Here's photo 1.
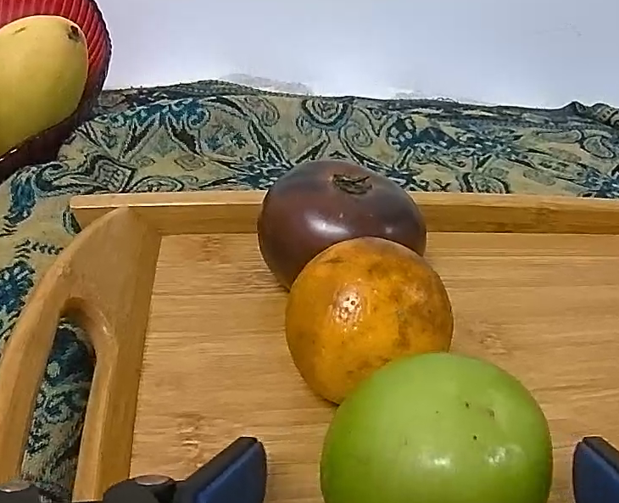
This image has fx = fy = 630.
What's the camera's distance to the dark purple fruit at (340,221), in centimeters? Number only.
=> 23
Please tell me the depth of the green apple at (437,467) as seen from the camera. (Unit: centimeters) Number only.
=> 13
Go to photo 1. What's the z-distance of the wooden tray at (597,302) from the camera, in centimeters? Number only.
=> 26
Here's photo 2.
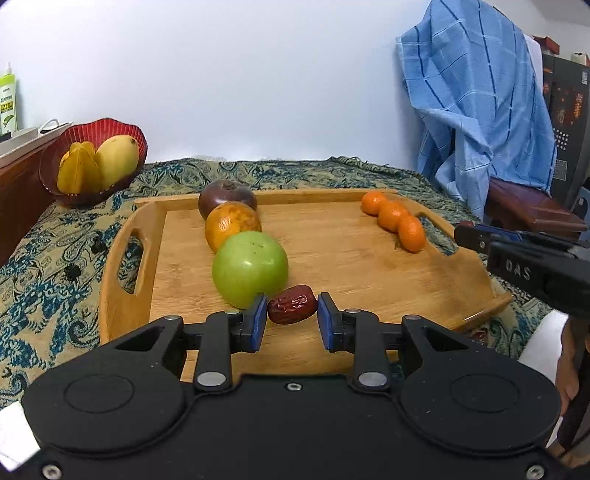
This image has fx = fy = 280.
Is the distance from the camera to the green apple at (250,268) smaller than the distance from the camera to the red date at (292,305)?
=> no
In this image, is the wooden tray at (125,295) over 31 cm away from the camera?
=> no
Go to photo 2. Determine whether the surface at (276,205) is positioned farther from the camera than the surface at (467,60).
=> no
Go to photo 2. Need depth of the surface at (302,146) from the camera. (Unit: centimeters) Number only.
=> 71
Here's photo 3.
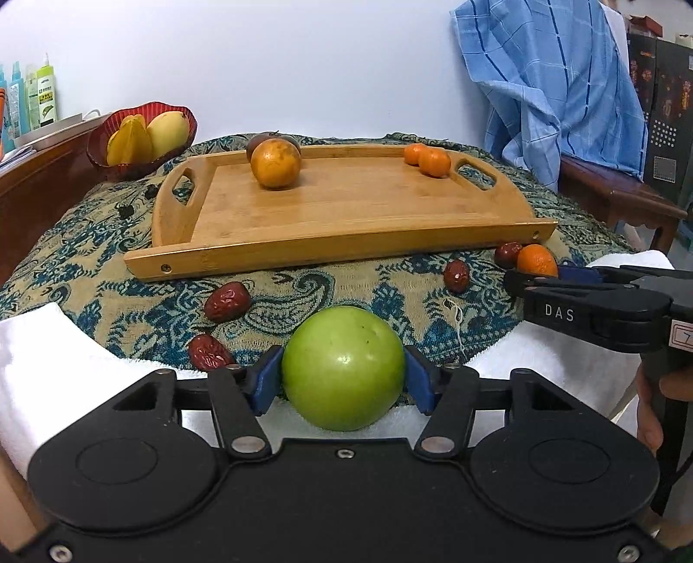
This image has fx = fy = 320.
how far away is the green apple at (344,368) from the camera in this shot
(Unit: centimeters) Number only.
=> 12
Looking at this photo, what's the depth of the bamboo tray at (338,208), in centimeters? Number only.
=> 30
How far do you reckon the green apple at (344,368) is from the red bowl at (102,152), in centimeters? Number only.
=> 59
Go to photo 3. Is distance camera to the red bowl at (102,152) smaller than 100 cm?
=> yes
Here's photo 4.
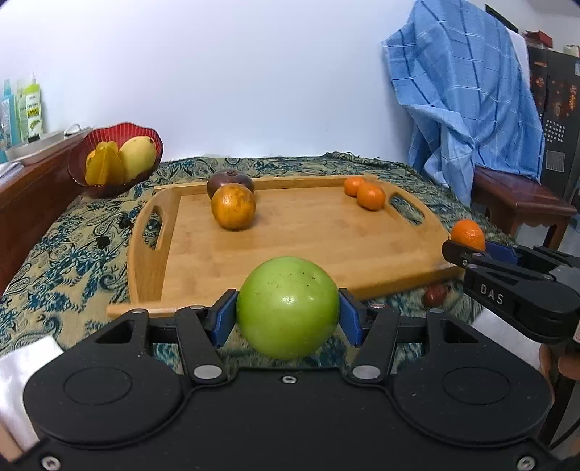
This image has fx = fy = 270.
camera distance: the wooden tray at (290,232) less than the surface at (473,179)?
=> yes
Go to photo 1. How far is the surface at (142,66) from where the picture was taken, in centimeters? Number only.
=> 61
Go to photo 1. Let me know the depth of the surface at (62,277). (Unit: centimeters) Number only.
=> 21
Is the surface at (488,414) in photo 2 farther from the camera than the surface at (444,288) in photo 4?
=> no
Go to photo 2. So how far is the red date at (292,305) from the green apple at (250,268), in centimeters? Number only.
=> 5
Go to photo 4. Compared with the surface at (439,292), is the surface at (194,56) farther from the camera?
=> yes
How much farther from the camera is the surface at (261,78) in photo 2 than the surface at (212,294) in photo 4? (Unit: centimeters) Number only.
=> 35
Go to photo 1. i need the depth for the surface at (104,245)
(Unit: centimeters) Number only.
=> 25
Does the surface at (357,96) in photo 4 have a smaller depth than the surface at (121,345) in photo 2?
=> no
